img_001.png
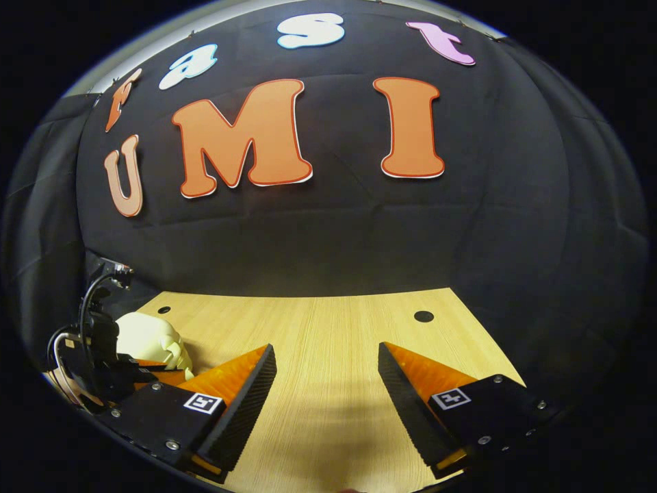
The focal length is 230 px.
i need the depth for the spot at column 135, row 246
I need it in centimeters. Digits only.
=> 57.2
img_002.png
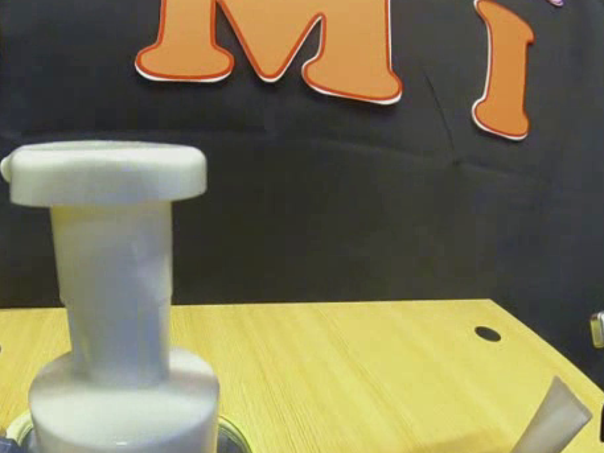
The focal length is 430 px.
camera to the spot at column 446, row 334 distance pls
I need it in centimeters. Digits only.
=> 72.1
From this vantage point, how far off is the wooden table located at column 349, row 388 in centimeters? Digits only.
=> 52.4
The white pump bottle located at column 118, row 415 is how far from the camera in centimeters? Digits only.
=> 7.2
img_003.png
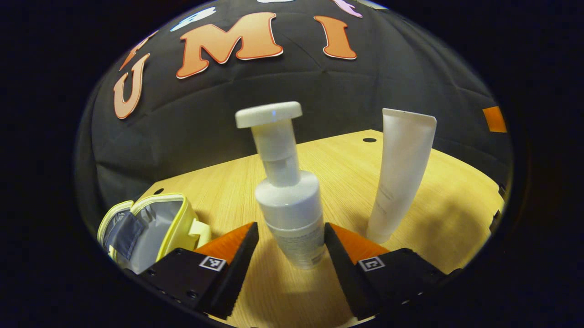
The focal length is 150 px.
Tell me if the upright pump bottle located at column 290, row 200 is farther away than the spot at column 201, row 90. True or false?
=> False
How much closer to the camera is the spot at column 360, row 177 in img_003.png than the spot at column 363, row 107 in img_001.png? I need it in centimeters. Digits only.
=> 7.3
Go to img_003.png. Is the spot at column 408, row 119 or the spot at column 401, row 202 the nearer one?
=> spot at column 408, row 119
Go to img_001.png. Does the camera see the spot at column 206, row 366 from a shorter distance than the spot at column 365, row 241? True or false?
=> True
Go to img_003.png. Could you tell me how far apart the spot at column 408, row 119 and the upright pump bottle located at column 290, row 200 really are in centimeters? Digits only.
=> 10.9
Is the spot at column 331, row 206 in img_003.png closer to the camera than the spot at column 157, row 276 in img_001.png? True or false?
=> True
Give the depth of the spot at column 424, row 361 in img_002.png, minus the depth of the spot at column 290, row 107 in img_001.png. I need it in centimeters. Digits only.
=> 23.3
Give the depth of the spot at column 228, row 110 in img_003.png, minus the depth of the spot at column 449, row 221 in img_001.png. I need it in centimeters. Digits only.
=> -8.6
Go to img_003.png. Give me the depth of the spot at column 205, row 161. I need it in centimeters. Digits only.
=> 50.3
